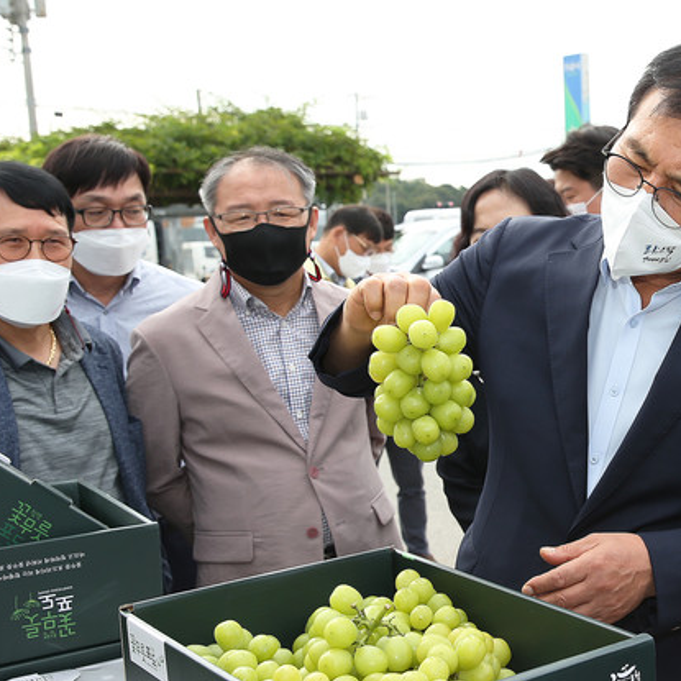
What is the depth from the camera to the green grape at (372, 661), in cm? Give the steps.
Opposite edges: (353, 661), (388, 661)
Physical size across the line of sight ≈ 5.0 cm
Size in pixels = 388 - 353 = 35 px
Focal length ≈ 890 px
Distance from the camera = focal length · physical size / size in pixels = 890 · 5.0 / 35 = 127.1 cm
